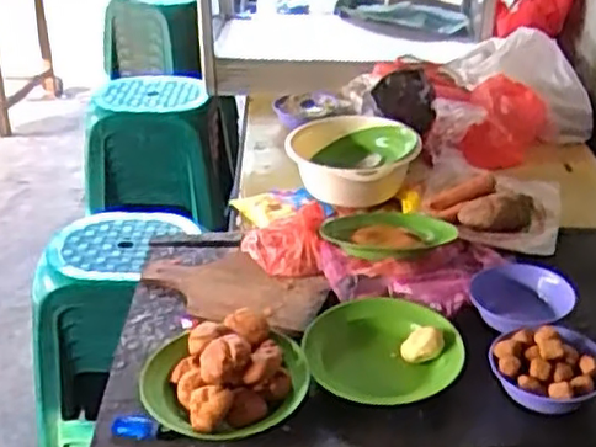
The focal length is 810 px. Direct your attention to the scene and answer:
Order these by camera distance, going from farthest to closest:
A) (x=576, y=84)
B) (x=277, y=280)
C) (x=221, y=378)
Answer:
(x=576, y=84)
(x=277, y=280)
(x=221, y=378)

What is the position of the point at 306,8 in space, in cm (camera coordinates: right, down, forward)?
(2.8, -75.8, 283.0)

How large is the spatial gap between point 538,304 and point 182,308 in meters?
0.540

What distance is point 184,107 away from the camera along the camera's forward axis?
7.289 feet

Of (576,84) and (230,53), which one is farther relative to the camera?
(230,53)

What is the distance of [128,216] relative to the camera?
1743 mm

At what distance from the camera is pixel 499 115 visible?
170.6 centimetres

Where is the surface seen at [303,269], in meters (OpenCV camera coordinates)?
(0.009, 0.073, 1.284)

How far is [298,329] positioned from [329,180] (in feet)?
1.269

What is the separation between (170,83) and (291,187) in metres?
0.751

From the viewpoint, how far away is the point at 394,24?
2.374 metres

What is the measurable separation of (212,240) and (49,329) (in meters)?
0.425

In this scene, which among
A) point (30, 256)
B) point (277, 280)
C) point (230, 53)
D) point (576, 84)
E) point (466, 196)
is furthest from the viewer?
point (30, 256)

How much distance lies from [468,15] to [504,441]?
4.781 feet

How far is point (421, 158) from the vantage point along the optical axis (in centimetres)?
157.4

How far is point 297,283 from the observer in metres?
1.267

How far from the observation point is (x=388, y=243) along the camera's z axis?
51.05 inches

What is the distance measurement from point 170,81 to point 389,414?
1.413m

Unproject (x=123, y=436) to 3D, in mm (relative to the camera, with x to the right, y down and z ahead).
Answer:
(-219, 268, 1020)

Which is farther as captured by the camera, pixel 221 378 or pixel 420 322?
pixel 420 322

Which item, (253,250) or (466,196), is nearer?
(253,250)

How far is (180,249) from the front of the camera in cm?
141.5

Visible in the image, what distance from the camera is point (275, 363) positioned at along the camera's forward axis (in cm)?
105.4
